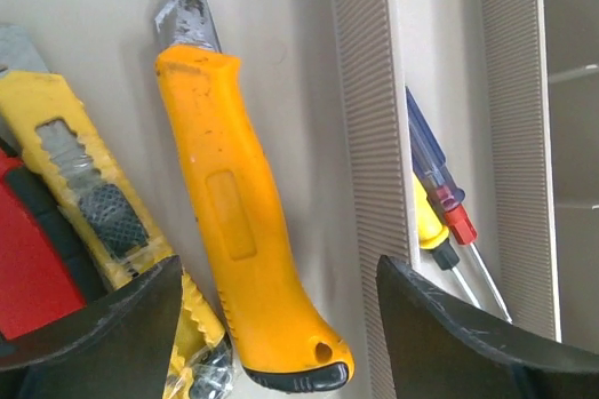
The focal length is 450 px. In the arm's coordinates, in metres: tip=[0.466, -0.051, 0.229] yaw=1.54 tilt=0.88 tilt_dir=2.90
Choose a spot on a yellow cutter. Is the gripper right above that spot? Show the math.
Yellow cutter: pixel (241, 221)
Spot straight below the gripper: (275, 259)
Offset right in the picture ≈ -0.010 m
Offset up in the picture ≈ 0.014 m
Picture right, in the arm's axes = (cos(yaw), sin(yaw)) = (cos(1.54), sin(1.54)) = (0.031, 1.000)
Picture up, in the arm's axes = (-sin(yaw), cos(yaw)) = (-1.000, 0.031)
Move = offset right * picture right + offset up * picture up = -0.010 * (0.031, 1.000) + 0.014 * (-1.000, 0.031) = (-0.014, -0.010) m
Target = tip + move = (0.466, -0.051) + (-0.014, -0.010) = (0.452, -0.061) m
Distance to move = sqrt((-0.014)^2 + (-0.010)^2) = 0.017 m
Lined up (within 0.02 m)? 0.017 < 0.02, so yes
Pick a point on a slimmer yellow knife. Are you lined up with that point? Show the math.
Slimmer yellow knife: pixel (88, 186)
Spot straight below the gripper: (275, 259)
Offset right in the picture ≈ -0.060 m
Offset up in the picture ≈ 0.025 m
Picture right, in the arm's axes = (cos(yaw), sin(yaw)) = (cos(1.54), sin(1.54)) = (0.031, 1.000)
Picture up, in the arm's axes = (-sin(yaw), cos(yaw)) = (-1.000, 0.031)
Move = offset right * picture right + offset up * picture up = -0.060 * (0.031, 1.000) + 0.025 * (-1.000, 0.031) = (-0.027, -0.059) m
Target = tip + move = (0.466, -0.051) + (-0.027, -0.059) = (0.439, -0.110) m
Distance to move = sqrt((-0.027)^2 + (-0.059)^2) = 0.065 m
Lined up (within 0.02 m)? 0.065 >= 0.02, so no
